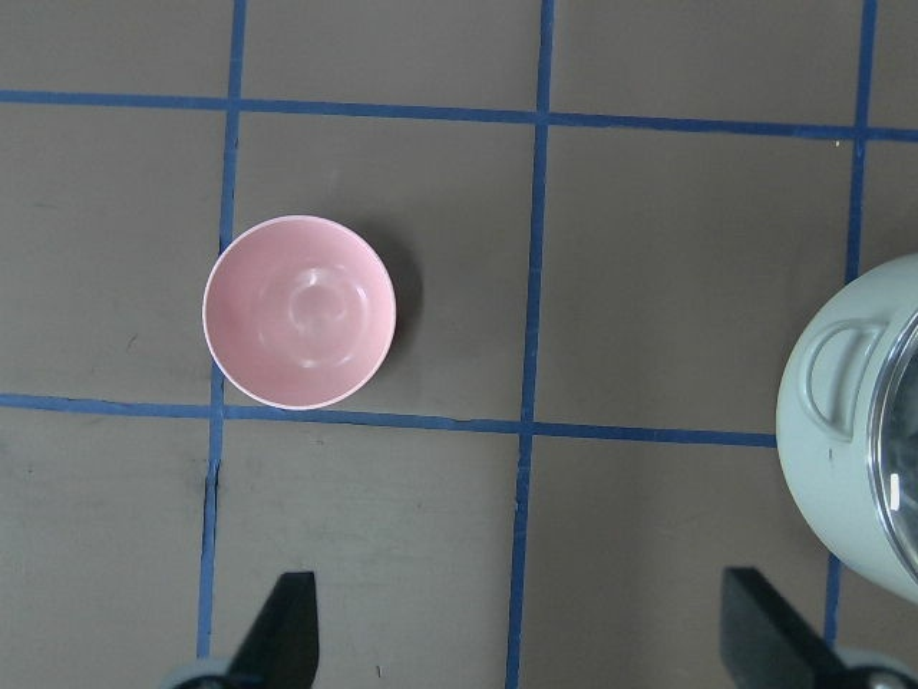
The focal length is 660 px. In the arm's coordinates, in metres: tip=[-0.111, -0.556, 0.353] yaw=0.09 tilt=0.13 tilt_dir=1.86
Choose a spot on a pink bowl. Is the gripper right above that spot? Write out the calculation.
Pink bowl: pixel (297, 312)
Where the gripper would land: (491, 428)
Error right in the image: about -0.147 m
Error up in the image: about 0.093 m
Image right, in the arm's axes = (cos(yaw), sin(yaw)) = (cos(0.09), sin(0.09)) = (0.996, 0.090)
Image up, in the arm's axes = (-sin(yaw), cos(yaw)) = (-0.090, 0.996)
Move = error right * image right + error up * image up = -0.147 * (0.996, 0.090) + 0.093 * (-0.090, 0.996) = (-0.155, 0.079) m
Target = tip + move = (-0.111, -0.556) + (-0.155, 0.079) = (-0.266, -0.477) m
Distance to move = sqrt((-0.155)^2 + 0.079^2) = 0.174 m
Lined up (within 0.02 m)? 0.174 >= 0.02, so no
